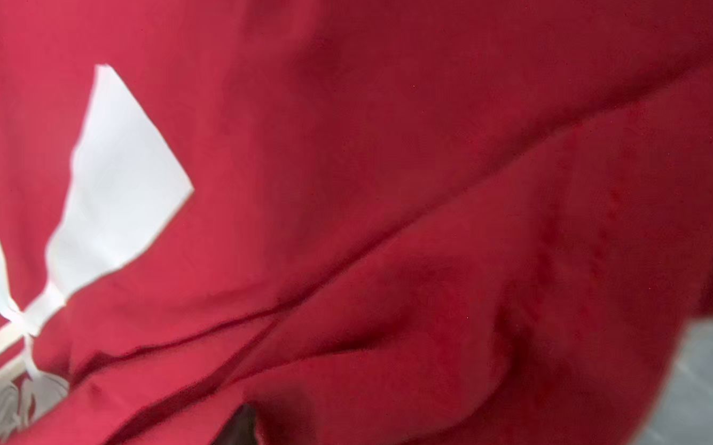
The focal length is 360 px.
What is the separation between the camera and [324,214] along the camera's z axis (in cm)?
9.3

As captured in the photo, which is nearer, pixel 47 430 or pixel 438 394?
pixel 438 394

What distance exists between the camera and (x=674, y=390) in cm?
7.3

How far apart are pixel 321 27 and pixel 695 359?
3.85 inches

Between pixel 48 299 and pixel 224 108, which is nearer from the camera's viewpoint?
pixel 224 108

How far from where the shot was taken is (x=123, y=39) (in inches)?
3.89

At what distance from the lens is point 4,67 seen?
120 mm

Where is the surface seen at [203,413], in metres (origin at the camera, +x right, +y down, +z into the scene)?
(-0.048, 0.056, 0.112)

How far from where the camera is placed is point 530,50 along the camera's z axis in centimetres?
7.1

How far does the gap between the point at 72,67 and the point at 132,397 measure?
10.4 centimetres

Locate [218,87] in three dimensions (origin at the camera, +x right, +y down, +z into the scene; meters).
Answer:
(-0.036, -0.033, 0.090)

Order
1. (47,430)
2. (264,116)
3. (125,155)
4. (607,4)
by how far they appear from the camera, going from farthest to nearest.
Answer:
(47,430) > (125,155) > (264,116) > (607,4)

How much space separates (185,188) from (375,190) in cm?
5.8

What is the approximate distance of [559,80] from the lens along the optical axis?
0.231 ft

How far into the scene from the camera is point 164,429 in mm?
119

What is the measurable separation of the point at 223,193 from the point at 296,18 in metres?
0.047

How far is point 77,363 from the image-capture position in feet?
0.446

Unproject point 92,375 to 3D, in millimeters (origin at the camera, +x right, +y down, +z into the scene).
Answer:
(-98, 53, 131)

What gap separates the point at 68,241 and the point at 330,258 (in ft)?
0.348

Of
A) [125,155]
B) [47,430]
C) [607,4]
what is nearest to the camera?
[607,4]

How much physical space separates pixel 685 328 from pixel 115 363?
0.540ft

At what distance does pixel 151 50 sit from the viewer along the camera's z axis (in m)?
0.097
